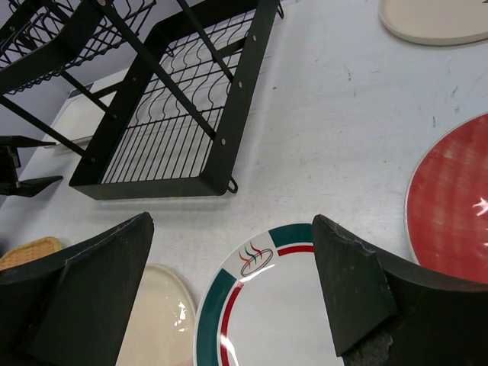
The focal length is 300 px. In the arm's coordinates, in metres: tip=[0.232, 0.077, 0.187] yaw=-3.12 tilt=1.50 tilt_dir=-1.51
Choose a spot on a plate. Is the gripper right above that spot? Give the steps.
Plate: pixel (261, 316)
Where the gripper would land: (325, 300)
Error right in the image: about -0.063 m
Error up in the image: about -0.009 m
Image right, in the arm's axes = (cos(yaw), sin(yaw)) = (cos(-3.12), sin(-3.12)) = (-1.000, -0.022)
Image up, in the arm's axes = (-sin(yaw), cos(yaw)) = (0.022, -1.000)
Move = error right * image right + error up * image up = -0.063 * (-1.000, -0.022) + (-0.009) * (0.022, -1.000) = (0.063, 0.010) m
New position = tip + move = (0.232, 0.077) + (0.063, 0.010) = (0.295, 0.087) m
Length of the move = sqrt(0.063^2 + 0.010^2) = 0.064 m
Lined up (within 0.02 m)? 0.064 >= 0.02, so no
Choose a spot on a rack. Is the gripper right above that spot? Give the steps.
Rack: pixel (166, 141)
Where the gripper would land: (325, 300)
Error right in the image: about -0.232 m
Error up in the image: about 0.288 m
Image right, in the arm's axes = (cos(yaw), sin(yaw)) = (cos(-3.12), sin(-3.12)) = (-1.000, -0.022)
Image up, in the arm's axes = (-sin(yaw), cos(yaw)) = (0.022, -1.000)
Move = error right * image right + error up * image up = -0.232 * (-1.000, -0.022) + 0.288 * (0.022, -1.000) = (0.238, -0.283) m
New position = tip + move = (0.232, 0.077) + (0.238, -0.283) = (0.470, -0.206) m
Length of the move = sqrt(0.238^2 + (-0.283)^2) = 0.370 m
Lined up (within 0.02 m)? 0.370 >= 0.02, so no
